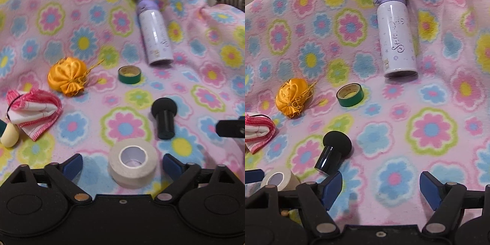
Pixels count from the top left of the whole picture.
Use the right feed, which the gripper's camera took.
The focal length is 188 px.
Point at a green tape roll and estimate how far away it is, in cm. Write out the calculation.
Pixel: (350, 95)
Edges: (338, 101), (362, 89)
Size in pixels = sqrt((362 - 338)^2 + (101 - 89)^2) = 27 px
Actual size: about 4.6 cm
Distance from the camera = focal length * actual size / size in pixels = 188 * 4.6 / 27 = 32.0 cm
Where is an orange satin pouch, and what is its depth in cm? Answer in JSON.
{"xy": [292, 98], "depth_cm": 32.2}
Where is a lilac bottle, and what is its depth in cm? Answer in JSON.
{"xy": [397, 37], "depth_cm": 30.2}
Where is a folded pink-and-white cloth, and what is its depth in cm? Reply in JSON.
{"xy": [255, 130], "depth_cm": 27.4}
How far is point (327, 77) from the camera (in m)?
0.367
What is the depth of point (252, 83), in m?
0.358
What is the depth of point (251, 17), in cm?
29.8
